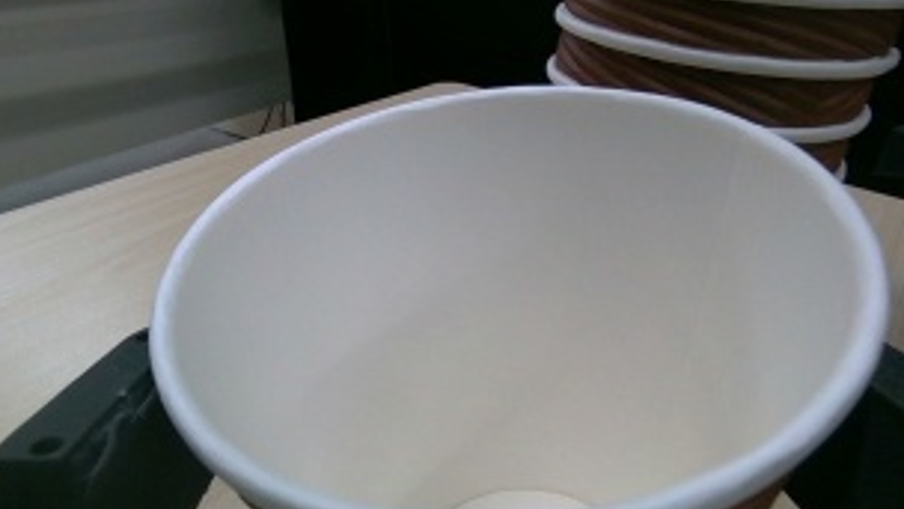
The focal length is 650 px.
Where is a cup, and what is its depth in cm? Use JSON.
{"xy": [512, 317], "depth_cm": 12.6}
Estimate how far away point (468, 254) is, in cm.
11.7
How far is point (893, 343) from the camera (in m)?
0.34
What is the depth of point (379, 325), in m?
0.12
